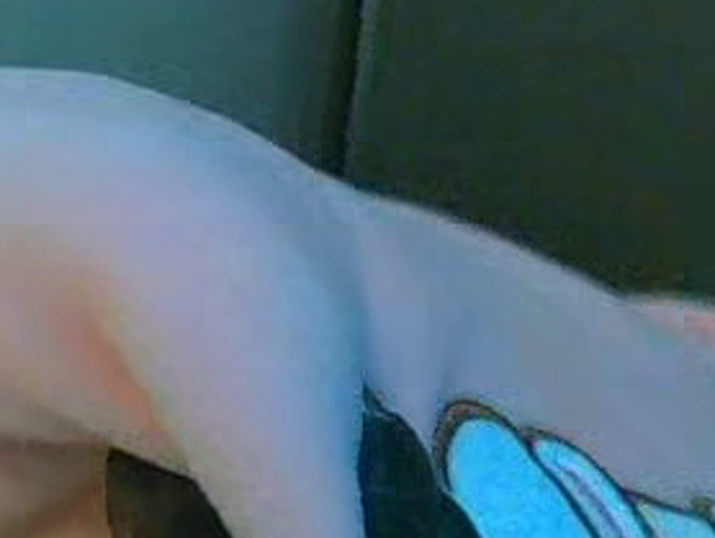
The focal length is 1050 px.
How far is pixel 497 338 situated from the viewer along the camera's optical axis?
136 mm

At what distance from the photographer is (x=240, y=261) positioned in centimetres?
7.5

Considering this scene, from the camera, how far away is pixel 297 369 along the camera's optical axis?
0.228ft

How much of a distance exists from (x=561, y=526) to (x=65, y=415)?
63mm

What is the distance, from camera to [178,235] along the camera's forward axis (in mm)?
76

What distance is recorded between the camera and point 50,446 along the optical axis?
8.5 centimetres

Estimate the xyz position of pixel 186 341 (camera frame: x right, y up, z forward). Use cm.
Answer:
(-1.2, -0.5, 6.9)

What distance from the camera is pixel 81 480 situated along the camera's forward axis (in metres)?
0.088

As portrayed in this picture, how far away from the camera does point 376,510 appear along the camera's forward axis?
0.066 m

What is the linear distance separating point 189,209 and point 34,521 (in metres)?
0.035

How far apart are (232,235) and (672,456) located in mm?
93

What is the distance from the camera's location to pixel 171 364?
68 mm

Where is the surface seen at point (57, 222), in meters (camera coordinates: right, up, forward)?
(-0.023, 0.004, 0.079)

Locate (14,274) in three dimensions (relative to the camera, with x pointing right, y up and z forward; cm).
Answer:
(-2.7, 0.0, 7.8)

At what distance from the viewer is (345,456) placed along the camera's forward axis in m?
0.067
